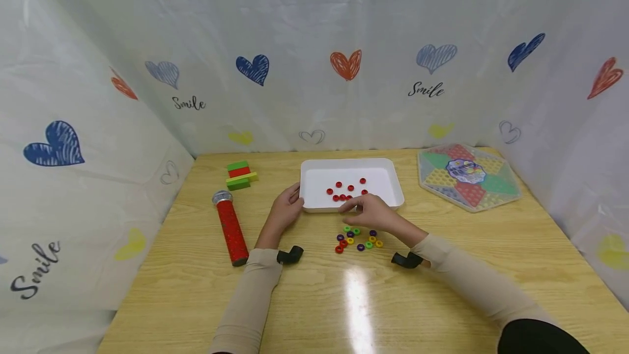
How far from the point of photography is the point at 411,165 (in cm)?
72.6

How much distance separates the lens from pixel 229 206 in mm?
584

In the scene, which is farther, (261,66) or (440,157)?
(440,157)

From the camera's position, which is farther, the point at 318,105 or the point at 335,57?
the point at 318,105

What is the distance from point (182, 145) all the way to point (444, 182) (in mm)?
802

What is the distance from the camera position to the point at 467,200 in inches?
23.93

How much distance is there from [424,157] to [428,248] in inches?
15.73

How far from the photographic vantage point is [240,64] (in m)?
0.517

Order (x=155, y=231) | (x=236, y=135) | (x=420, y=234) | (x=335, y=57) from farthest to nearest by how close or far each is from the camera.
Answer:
1. (x=236, y=135)
2. (x=155, y=231)
3. (x=335, y=57)
4. (x=420, y=234)

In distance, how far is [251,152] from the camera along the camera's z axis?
0.780 metres

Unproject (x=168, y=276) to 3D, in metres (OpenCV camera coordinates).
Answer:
(-0.326, 0.242, 0.503)

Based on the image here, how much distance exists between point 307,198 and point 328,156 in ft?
0.642

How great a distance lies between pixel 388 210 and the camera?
456 mm

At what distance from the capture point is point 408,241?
433mm

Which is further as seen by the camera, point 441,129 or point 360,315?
point 441,129

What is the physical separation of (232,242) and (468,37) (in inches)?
27.58

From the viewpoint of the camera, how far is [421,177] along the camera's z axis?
2.196 feet

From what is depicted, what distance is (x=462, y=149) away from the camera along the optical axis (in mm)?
745

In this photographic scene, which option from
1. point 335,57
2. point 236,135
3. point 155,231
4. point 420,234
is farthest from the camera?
point 236,135

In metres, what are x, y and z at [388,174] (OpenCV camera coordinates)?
(0.207, -0.008, 0.655)

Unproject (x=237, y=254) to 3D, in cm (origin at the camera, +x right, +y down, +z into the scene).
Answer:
(-17.6, 18.9, 50.5)

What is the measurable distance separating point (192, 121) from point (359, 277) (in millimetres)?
624

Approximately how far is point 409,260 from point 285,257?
259 mm
